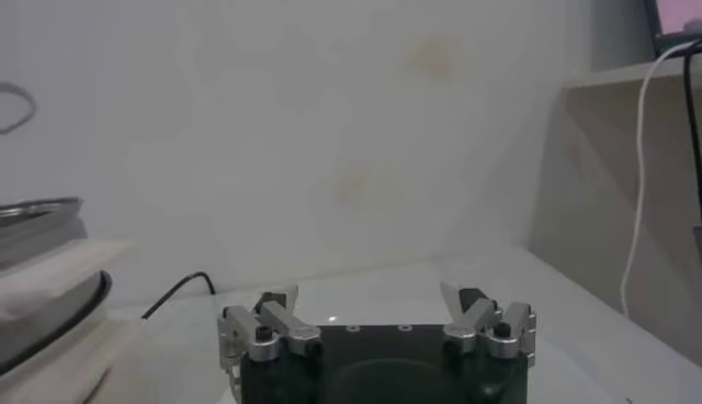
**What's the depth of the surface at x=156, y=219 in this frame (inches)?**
22.2 inches

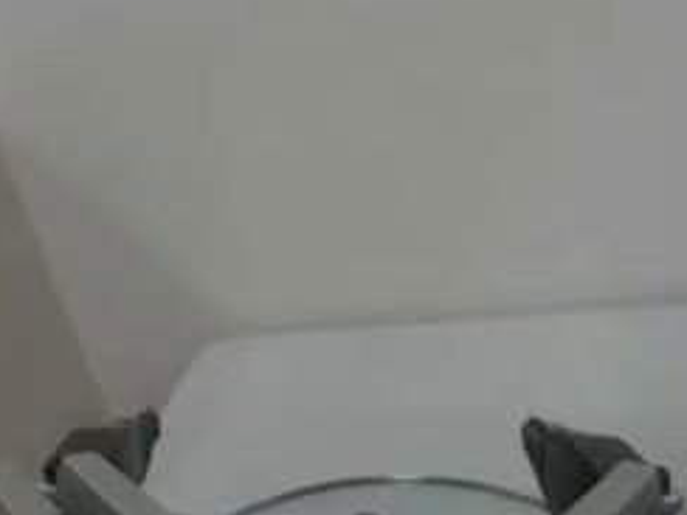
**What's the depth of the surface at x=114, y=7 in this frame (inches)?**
27.2 inches

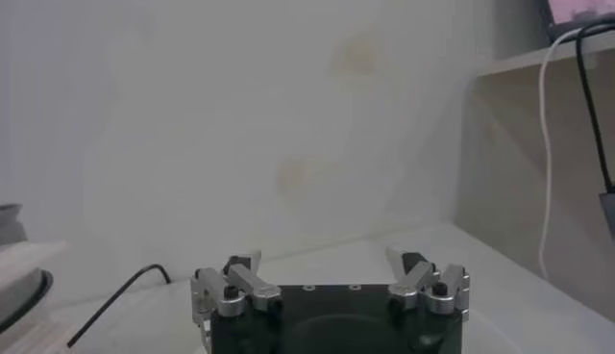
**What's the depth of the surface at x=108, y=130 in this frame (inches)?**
19.8 inches

